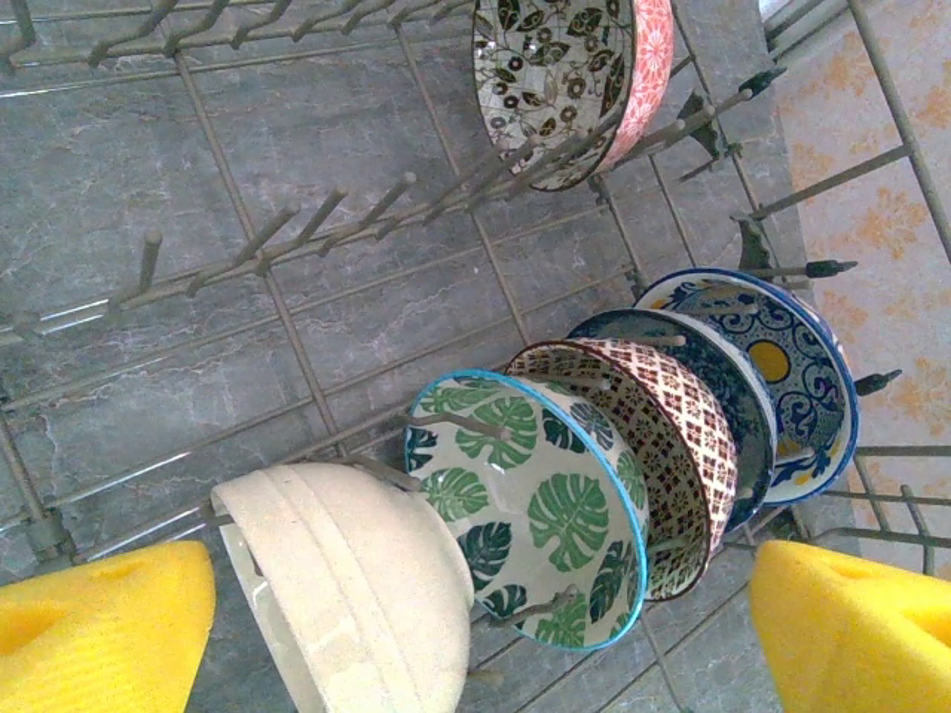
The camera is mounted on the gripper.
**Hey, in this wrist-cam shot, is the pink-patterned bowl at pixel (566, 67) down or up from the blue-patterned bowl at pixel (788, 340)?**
up

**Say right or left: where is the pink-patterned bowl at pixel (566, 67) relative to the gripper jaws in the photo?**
right

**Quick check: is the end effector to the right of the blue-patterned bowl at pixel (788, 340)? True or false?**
false

